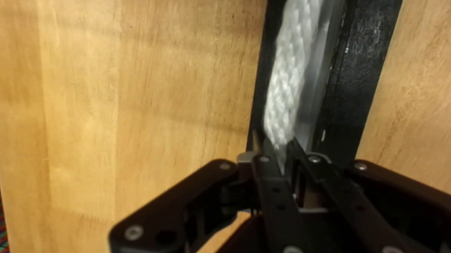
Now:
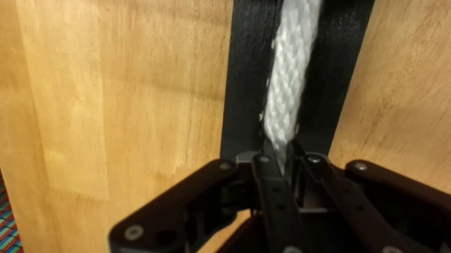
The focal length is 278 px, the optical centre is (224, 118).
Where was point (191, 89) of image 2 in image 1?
[209, 104]
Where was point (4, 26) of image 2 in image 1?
[23, 41]
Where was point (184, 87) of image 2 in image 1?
[201, 102]
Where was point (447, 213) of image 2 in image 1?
on the gripper
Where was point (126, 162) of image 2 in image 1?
[136, 179]
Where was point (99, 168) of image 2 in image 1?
[107, 186]
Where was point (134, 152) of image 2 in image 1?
[145, 168]
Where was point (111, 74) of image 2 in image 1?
[128, 88]
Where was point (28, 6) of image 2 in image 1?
[50, 22]
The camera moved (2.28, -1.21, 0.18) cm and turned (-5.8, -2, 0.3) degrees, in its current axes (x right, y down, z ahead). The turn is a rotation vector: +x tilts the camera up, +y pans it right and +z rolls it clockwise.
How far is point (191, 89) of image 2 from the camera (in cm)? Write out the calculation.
In image 1: (209, 104)
Lens distortion: small
Corrected for the turn = (209, 104) rotated by (5.8, 2, -0.3) degrees = (218, 76)
Shift in x = 218 − 191 = 27 px
Pixels from centre = 218 − 224 = -6 px
Depth = (focal length × move right − pixels from centre × move ahead) ÷ shift = (278 × 2.28 − (-6) × 0.18) ÷ 27 = (633.84 − (-1.08)) ÷ 27 = 634.92 ÷ 27 = 23.5 cm
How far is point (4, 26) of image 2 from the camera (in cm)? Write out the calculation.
In image 1: (23, 41)
Lens distortion: small
Corrected for the turn = (23, 41) rotated by (5.8, 2, -0.3) degrees = (31, 13)
Shift in x = 31 − 4 = 27 px
Pixels from centre = 31 − 224 = -193 px
Depth = (focal length × move right − pixels from centre × move ahead) ÷ shift = (278 × 2.28 − (-193) × 0.18) ÷ 27 = (633.84 − (-34.74)) ÷ 27 = 668.58 ÷ 27 = 24.8 cm
